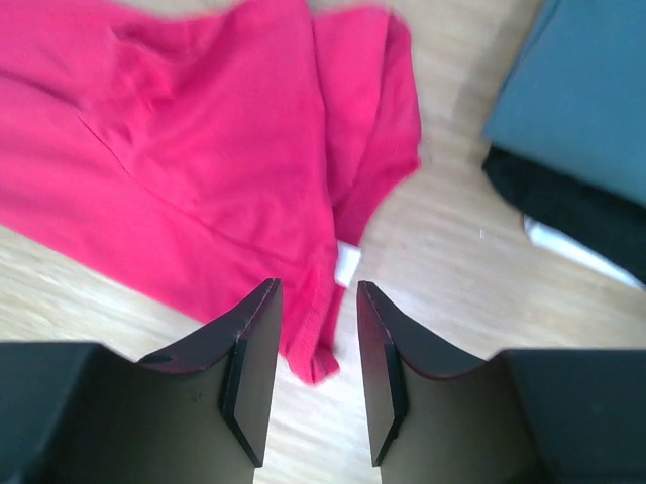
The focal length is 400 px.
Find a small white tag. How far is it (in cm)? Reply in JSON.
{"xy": [348, 259], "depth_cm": 26.3}
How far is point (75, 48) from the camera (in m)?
0.297
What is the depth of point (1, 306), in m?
0.314
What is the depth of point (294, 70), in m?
0.278
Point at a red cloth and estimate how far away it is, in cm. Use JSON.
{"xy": [196, 156], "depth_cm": 28.5}
